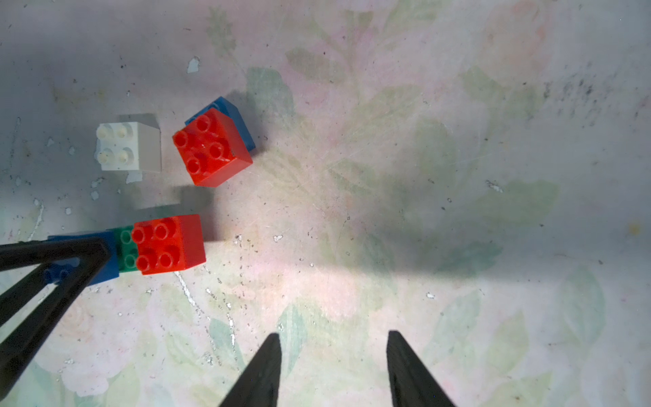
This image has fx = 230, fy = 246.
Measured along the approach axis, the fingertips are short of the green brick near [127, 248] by 6 cm.
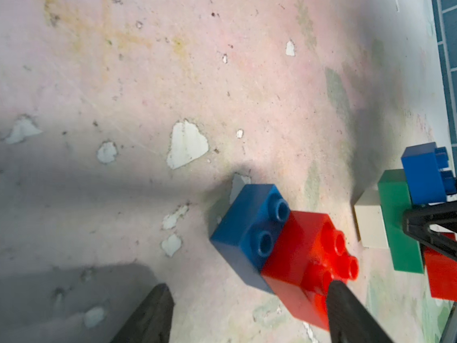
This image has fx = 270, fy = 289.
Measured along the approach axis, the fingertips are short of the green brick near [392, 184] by 9 cm.
